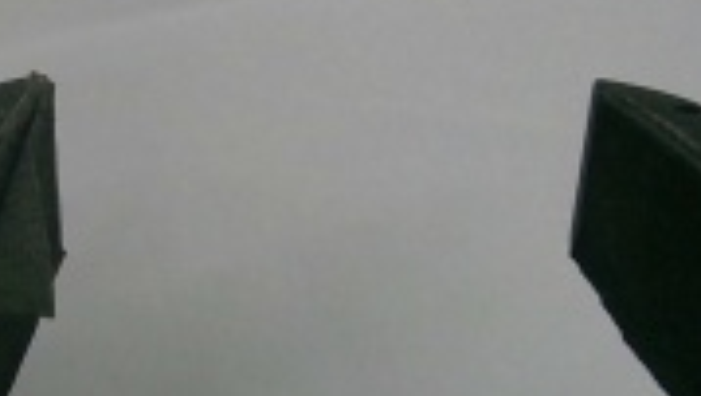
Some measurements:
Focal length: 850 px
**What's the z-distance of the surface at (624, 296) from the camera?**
98mm

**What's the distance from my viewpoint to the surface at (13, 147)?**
82mm

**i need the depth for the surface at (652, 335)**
94mm

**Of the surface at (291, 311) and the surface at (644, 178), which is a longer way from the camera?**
the surface at (291, 311)

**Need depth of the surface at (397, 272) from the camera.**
171mm

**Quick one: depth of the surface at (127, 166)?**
165mm

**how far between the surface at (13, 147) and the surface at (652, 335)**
68mm

